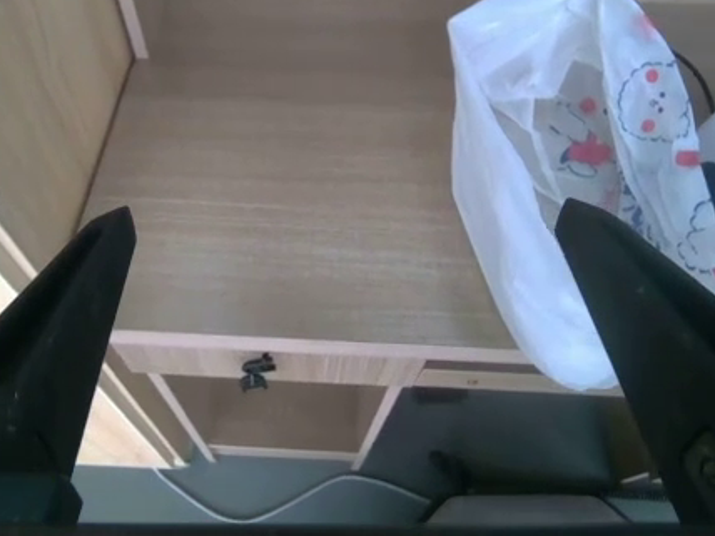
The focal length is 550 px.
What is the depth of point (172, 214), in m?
0.479
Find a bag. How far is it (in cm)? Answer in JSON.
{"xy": [572, 129], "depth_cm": 53.1}
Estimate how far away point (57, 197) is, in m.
0.441
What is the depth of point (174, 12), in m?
0.634
